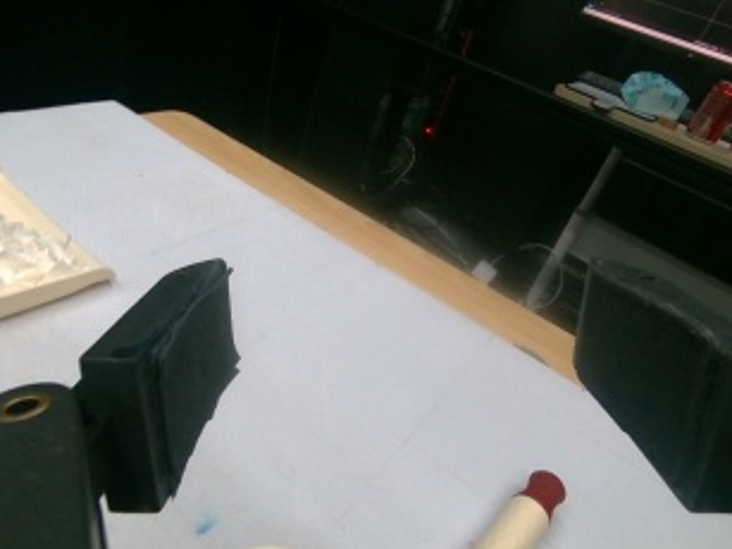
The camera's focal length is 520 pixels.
Let me know the depth of the surface at (34, 65). Round it. Answer in a sentence.
Answer: I'd say 1.1 m.
Calculate the distance from the red can @ (718, 106) to the surface at (427, 449). Round it. Tell me briefly.
Answer: Approximately 1.1 m.
Which has more distance from the camera: the surface at (127, 53) or the red can @ (718, 106)? Tell me briefly.
Answer: Looks like the surface at (127, 53).
Check: the surface at (184, 201) nearer than 0.9 m to camera? Answer yes or no.
Answer: yes
Which is the more faraway one, the surface at (437, 173) or the surface at (628, 156)? Answer in a sentence.
Answer: The surface at (437, 173) is deeper.
